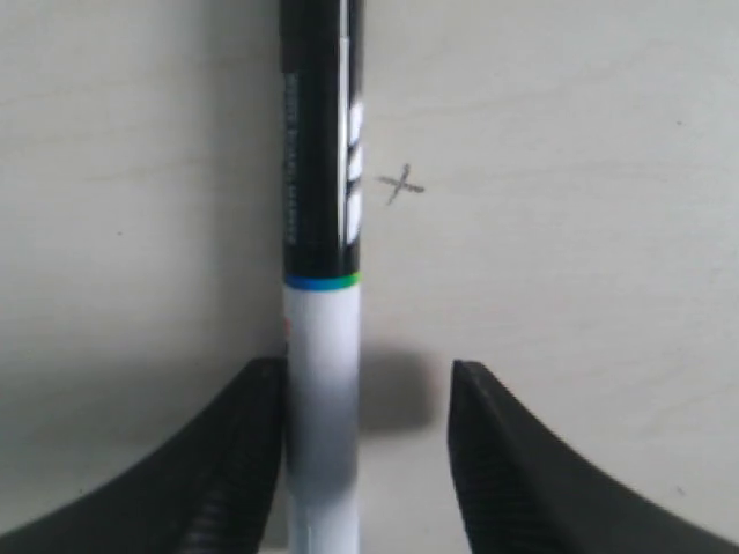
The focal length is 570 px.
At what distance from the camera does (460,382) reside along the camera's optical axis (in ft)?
0.358

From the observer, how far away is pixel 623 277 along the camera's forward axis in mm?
129

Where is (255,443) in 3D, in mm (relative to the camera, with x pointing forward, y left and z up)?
(94, 19, -27)

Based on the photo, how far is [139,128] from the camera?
10.9 centimetres

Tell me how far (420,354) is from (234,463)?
57mm

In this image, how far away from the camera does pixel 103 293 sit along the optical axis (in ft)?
0.383

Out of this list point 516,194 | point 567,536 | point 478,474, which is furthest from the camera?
point 516,194

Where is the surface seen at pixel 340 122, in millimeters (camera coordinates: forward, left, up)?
(98, 5, 27)

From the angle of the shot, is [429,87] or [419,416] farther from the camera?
[419,416]

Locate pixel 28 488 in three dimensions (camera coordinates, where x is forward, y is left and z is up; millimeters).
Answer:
(127, 74, -46)

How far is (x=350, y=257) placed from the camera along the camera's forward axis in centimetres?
10.5

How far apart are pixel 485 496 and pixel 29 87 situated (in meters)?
0.108

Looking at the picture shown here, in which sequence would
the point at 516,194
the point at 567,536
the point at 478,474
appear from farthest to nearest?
1. the point at 516,194
2. the point at 478,474
3. the point at 567,536

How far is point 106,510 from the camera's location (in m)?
0.066

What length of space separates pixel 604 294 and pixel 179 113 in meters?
0.098

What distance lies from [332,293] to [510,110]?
0.172 feet

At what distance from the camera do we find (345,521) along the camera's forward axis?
0.392 feet

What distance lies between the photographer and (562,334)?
13.1cm

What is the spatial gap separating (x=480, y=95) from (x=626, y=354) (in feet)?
0.227

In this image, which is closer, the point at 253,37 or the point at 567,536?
the point at 567,536

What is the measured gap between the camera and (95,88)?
106 millimetres

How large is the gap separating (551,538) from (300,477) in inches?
2.41
